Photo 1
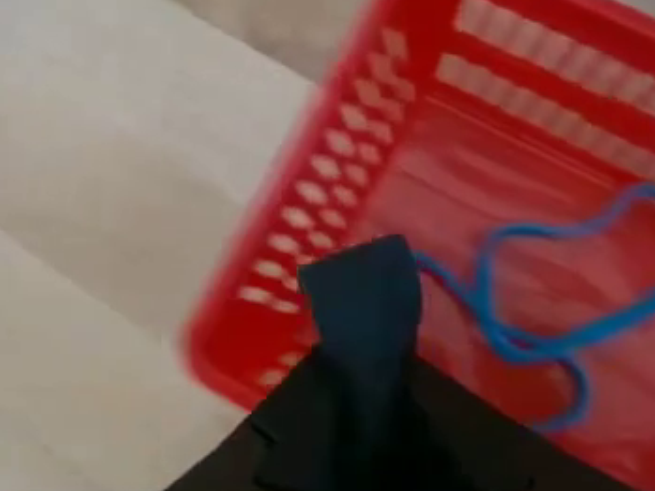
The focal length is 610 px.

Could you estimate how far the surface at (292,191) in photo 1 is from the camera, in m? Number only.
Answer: 0.135
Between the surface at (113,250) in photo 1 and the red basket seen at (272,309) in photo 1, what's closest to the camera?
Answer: red basket seen at (272,309) in photo 1
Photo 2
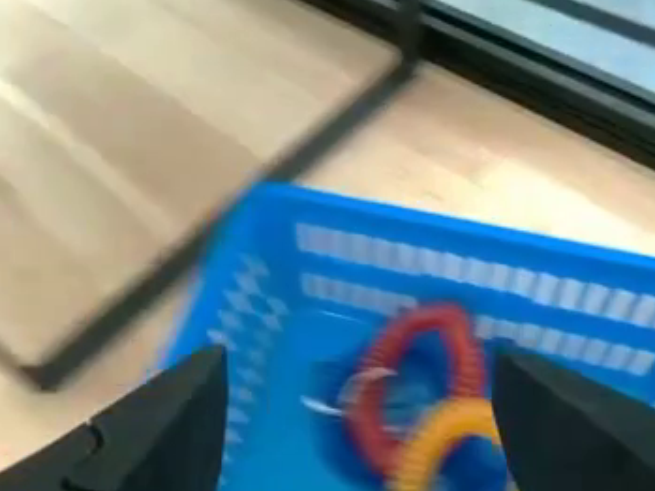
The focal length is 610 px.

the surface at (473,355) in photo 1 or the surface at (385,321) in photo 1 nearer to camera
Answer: surface at (385,321) in photo 1
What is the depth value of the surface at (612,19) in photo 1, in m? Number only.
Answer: 0.131
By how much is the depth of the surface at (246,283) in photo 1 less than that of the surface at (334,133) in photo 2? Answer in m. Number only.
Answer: 0.151
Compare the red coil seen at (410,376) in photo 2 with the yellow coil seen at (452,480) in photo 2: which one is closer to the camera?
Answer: yellow coil
